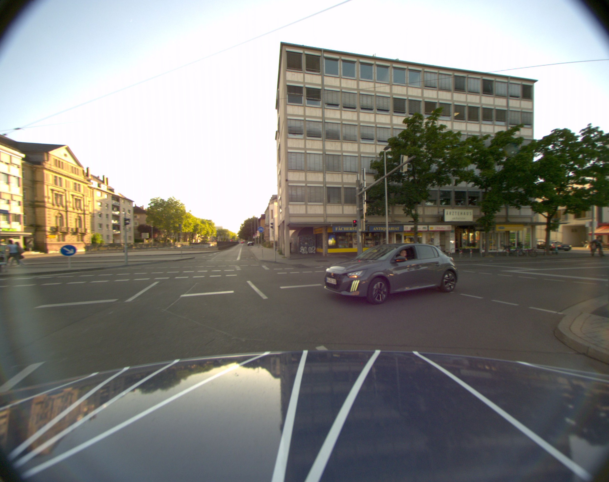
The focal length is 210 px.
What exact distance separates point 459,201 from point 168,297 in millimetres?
27172

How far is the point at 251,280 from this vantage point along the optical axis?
944 cm

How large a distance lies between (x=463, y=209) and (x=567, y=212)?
8404mm

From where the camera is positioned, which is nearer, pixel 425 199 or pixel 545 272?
pixel 545 272

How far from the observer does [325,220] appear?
2036 cm

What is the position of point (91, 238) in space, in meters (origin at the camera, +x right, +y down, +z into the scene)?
(-49.85, -1.01, 49.73)

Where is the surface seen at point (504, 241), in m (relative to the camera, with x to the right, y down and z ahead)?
(22.88, -0.20, 24.56)

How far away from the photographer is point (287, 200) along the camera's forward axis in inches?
775

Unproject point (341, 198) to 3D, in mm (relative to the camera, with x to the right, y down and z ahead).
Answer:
(3513, -4340, 20653)

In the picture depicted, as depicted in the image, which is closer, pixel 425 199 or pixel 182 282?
pixel 182 282

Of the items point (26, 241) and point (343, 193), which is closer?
point (343, 193)

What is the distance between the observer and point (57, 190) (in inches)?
1618

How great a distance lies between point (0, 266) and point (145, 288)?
8.59m

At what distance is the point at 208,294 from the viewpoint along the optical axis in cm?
705

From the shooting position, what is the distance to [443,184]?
18.8 m

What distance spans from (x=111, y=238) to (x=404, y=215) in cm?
7551

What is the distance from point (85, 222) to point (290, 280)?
62971 millimetres

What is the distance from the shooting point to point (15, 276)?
9.87 meters

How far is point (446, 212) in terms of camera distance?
20.8m

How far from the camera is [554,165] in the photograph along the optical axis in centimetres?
1567

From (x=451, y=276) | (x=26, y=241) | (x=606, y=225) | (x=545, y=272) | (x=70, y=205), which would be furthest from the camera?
(x=70, y=205)

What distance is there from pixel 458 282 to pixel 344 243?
51.1 feet

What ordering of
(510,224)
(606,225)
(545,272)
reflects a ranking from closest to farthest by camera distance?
(545,272) → (510,224) → (606,225)
